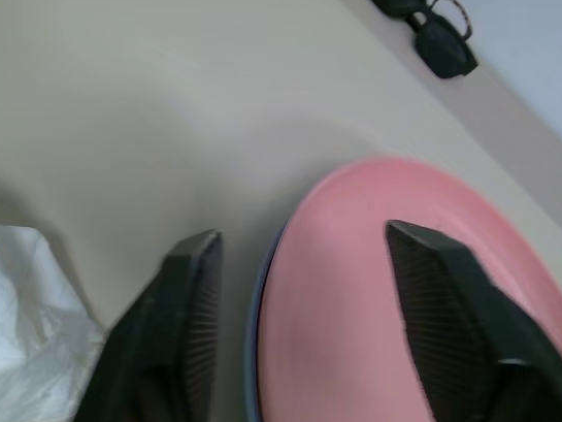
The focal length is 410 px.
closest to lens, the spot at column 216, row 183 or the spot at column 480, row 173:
The spot at column 216, row 183.
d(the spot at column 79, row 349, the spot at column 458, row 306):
0.10 meters.
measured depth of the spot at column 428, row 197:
0.24 meters.
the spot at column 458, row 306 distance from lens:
0.07 meters.
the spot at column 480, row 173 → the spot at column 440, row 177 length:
0.15 meters.
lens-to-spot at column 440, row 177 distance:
0.24 meters.
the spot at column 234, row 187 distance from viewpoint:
0.19 meters.
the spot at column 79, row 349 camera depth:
0.11 meters.
